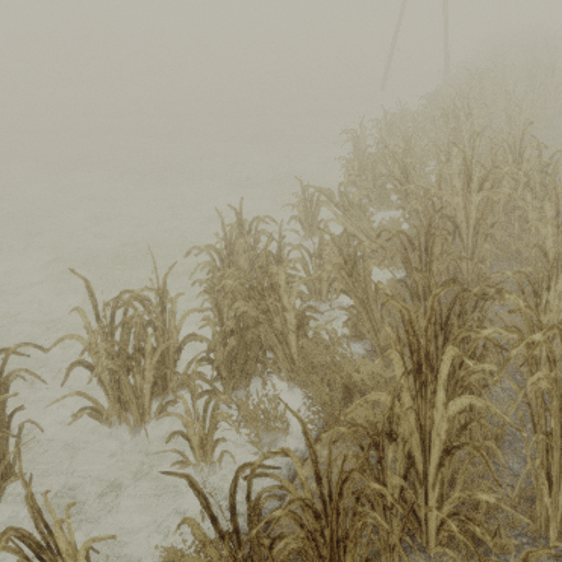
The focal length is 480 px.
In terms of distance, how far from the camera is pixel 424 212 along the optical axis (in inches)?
244

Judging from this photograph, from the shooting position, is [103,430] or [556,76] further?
[556,76]

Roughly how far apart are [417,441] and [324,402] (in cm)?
177

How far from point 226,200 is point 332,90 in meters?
24.3

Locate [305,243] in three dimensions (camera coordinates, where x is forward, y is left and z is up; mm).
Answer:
(9251, -451, 770)

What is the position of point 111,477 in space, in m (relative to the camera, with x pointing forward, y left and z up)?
(5.16, 1.70, -1.92)

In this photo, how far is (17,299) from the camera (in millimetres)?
8897

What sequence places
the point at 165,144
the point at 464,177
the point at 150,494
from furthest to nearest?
1. the point at 165,144
2. the point at 464,177
3. the point at 150,494

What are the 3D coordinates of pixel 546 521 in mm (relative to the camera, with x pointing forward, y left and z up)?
(3576, -1776, -1579)

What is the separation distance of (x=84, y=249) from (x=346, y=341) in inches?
294

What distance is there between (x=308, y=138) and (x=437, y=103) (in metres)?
6.29

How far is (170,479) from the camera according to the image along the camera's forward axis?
16.8 feet

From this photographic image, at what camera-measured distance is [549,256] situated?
17.5 ft

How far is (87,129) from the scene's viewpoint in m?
28.0

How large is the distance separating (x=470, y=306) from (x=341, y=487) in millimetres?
4038

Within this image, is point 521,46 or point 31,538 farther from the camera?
point 521,46

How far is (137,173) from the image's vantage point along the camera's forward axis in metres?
17.6

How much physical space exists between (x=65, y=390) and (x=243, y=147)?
1506 centimetres

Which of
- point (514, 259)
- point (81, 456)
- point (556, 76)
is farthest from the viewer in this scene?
point (556, 76)

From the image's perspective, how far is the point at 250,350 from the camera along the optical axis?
221 inches

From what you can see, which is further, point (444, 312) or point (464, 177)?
point (464, 177)
